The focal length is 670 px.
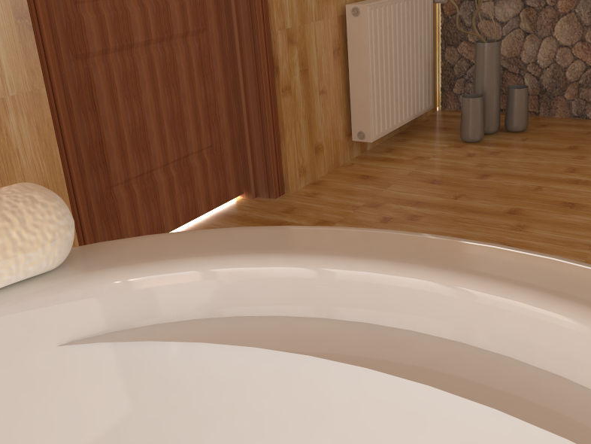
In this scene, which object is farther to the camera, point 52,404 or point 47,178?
point 47,178

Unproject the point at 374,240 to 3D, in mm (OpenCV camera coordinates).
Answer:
(71, 16, 596)

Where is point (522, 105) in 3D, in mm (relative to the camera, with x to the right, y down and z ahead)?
(1101, -565, 3243)

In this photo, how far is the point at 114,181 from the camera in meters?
2.17

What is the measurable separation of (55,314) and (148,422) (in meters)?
0.14

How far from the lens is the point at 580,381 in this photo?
471 mm

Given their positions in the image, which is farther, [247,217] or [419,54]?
[419,54]

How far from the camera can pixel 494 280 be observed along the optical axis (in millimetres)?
512

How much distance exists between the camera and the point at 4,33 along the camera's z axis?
1.61m

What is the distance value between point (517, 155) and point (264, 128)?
118 cm

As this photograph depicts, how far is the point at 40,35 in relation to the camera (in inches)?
67.6

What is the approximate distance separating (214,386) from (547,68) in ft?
10.7

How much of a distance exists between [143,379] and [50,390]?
80 mm

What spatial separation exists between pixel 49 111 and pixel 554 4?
2.60 metres

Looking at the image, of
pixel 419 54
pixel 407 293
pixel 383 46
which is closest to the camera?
pixel 407 293

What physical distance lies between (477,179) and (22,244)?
2.40 metres

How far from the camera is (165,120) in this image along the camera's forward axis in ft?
7.60

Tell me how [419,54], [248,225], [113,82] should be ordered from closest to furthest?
[113,82] → [248,225] → [419,54]

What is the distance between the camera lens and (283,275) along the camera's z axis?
58 cm

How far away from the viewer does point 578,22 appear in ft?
10.7

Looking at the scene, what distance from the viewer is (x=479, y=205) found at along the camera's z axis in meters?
2.48

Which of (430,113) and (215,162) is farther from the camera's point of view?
(430,113)

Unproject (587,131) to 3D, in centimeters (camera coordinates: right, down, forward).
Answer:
(141, -44, 323)
